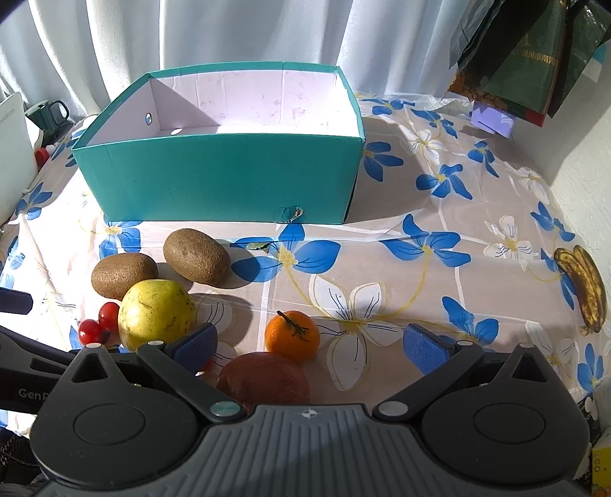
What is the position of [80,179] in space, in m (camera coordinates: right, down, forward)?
(-0.353, -0.121, 0.323)

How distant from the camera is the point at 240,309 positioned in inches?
9.50

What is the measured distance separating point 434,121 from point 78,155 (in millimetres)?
592

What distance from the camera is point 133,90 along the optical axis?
0.935ft

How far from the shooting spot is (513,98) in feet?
0.912

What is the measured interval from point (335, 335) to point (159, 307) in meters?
0.143

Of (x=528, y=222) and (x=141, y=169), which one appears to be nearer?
(x=141, y=169)

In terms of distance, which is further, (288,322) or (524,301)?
(524,301)

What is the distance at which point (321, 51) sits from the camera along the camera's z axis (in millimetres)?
444

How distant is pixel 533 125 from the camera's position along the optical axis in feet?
1.382

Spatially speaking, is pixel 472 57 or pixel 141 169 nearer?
pixel 141 169

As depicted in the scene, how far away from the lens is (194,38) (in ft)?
1.191

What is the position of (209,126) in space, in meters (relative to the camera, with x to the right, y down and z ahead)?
(-0.158, -0.209, 0.401)

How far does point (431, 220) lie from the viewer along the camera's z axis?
1.056ft

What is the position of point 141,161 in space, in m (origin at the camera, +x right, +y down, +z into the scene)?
(-0.152, -0.087, 0.215)

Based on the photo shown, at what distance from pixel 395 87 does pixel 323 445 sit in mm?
642

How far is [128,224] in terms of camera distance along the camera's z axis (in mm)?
282

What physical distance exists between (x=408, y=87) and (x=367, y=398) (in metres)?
0.597

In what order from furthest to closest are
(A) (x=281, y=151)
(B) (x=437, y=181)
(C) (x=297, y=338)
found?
(B) (x=437, y=181), (A) (x=281, y=151), (C) (x=297, y=338)

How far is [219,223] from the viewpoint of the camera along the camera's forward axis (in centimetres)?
29.1

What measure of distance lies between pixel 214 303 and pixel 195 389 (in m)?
0.187

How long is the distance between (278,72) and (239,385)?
382 mm

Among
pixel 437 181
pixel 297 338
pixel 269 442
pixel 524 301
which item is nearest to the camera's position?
pixel 269 442
